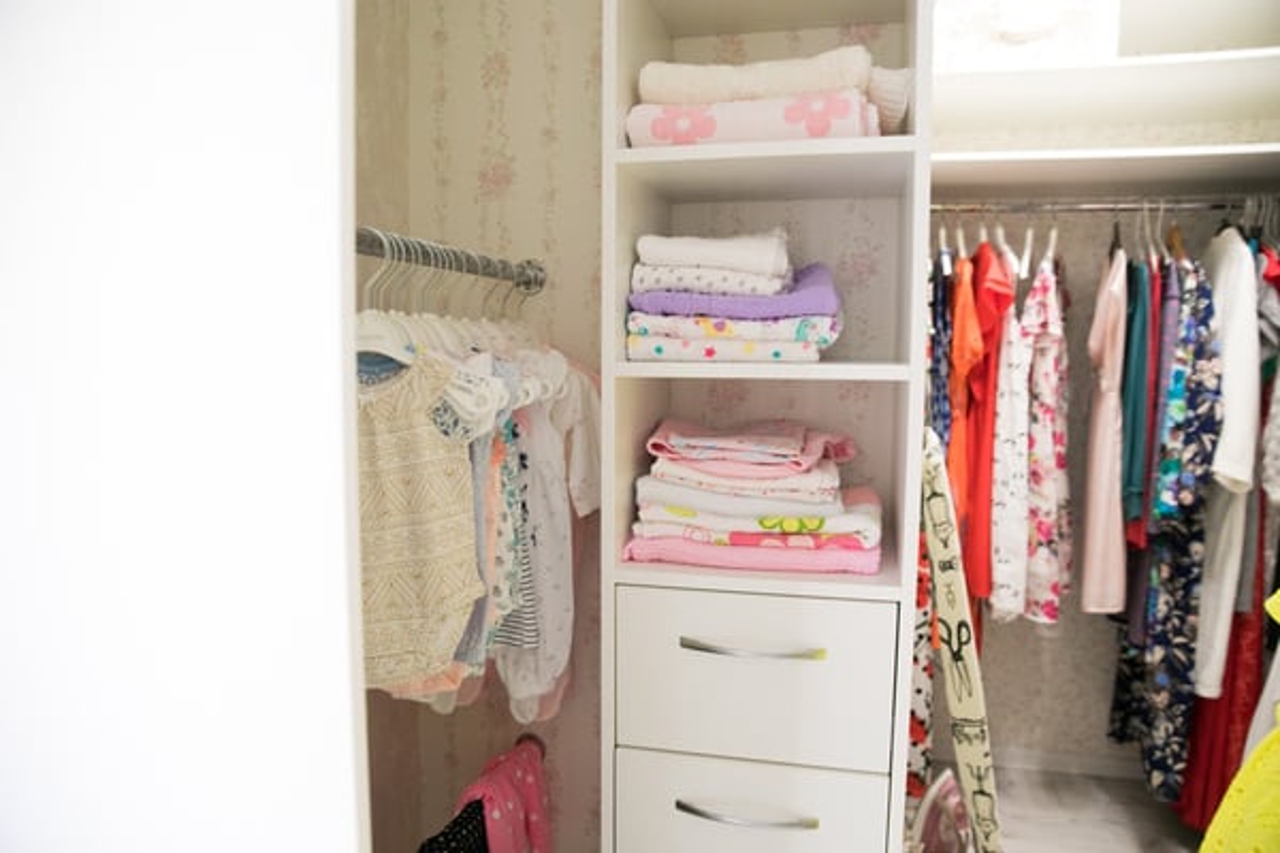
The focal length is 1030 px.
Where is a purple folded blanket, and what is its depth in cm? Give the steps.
Pixel: (749, 308)
Edge pixels: (632, 308), (839, 295)
Apparent size = sqrt((839 - 632)**2 + (308 - 295)**2) = 207 px
Physical size ~ 30.5 cm
Depth = focal length * physical size / apparent size = 1030 * 30.5 / 207 = 151.8 cm
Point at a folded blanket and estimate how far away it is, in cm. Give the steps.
Pixel: (781, 82)
Edge pixels: (638, 79), (909, 84)
Apparent size = sqrt((909 - 638)**2 + (84 - 79)**2) = 271 px
Physical size ~ 39.4 cm
Depth = focal length * physical size / apparent size = 1030 * 39.4 / 271 = 149.7 cm
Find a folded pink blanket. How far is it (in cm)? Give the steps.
Pixel: (752, 557)
Edge pixels: (624, 549), (877, 564)
Apparent size = sqrt((877 - 624)**2 + (564 - 549)**2) = 253 px
Physical size ~ 37.8 cm
Depth = focal length * physical size / apparent size = 1030 * 37.8 / 253 = 153.9 cm
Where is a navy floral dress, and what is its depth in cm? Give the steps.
Pixel: (1174, 555)
Edge pixels: (1153, 790), (1204, 274)
Apparent size = sqrt((1204 - 1153)**2 + (790 - 274)**2) = 519 px
Physical size ~ 104.9 cm
Depth = focal length * physical size / apparent size = 1030 * 104.9 / 519 = 208.2 cm
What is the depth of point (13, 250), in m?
0.85
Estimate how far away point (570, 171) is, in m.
1.95
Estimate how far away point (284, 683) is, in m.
0.85
